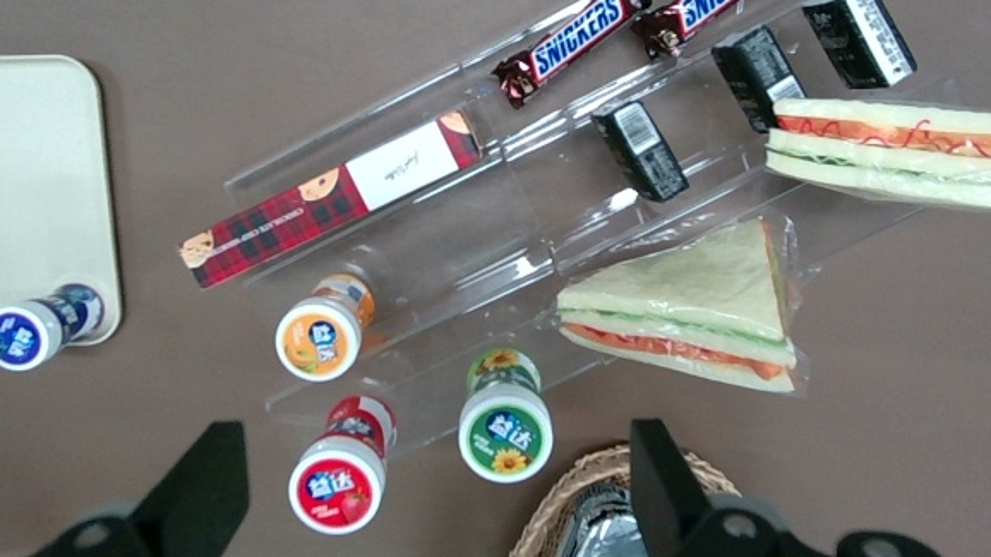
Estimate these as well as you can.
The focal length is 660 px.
What forward distance along the gripper's axis separates the fingertips from the sandwich at pixel [696, 309]?

22.3 centimetres.

How far apart sideways are the gripper tips and the sandwich at pixel [696, 309], and in what direction?

Right by 13.0 centimetres.

